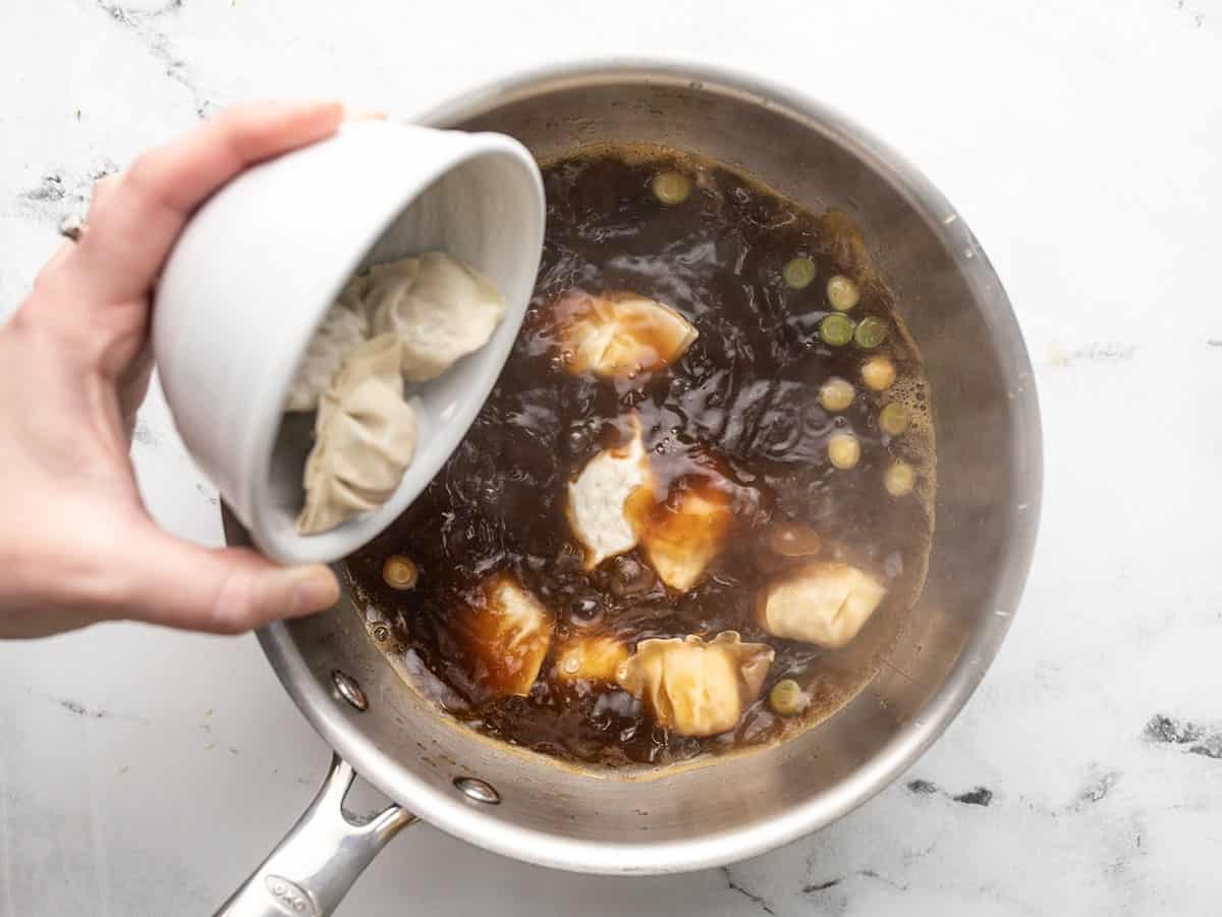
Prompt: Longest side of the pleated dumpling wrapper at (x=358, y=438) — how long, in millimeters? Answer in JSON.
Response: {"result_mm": 54}

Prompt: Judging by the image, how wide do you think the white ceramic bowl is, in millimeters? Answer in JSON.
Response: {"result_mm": 108}

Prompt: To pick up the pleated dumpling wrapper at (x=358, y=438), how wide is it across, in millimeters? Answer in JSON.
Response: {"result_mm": 28}

